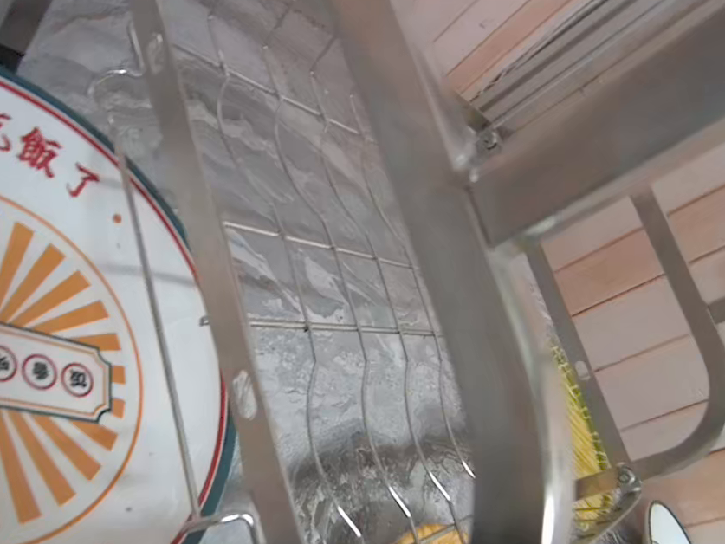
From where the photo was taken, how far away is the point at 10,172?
201 millimetres

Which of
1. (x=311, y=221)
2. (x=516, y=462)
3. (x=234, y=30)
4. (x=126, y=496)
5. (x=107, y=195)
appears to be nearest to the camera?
(x=516, y=462)

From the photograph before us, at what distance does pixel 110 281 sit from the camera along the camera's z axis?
21.8cm

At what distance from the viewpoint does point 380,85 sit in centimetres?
11.3

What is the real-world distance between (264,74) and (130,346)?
23.0 cm

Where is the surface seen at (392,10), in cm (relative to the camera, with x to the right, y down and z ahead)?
(0.4, -4.3, 11.5)

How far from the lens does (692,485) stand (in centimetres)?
67.3

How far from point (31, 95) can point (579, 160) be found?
0.198 metres

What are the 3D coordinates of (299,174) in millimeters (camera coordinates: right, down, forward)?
(-42, -54, 371)

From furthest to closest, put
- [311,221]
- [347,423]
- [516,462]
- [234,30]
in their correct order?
[234,30], [311,221], [347,423], [516,462]

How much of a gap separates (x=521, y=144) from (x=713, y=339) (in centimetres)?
32.1

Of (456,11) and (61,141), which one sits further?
(456,11)

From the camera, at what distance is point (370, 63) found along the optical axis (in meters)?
0.114

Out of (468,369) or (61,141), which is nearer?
(468,369)

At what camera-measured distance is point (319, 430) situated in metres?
0.279

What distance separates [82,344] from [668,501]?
0.697 meters

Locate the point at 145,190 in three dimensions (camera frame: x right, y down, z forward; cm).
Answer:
(-9.5, -3.2, 25.1)

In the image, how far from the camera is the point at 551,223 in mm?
98

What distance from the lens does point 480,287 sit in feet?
0.324

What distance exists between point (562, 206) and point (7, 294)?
17.1 centimetres

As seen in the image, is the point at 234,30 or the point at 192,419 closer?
the point at 192,419

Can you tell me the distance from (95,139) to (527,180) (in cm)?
19.0

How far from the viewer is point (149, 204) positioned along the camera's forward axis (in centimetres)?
24.8
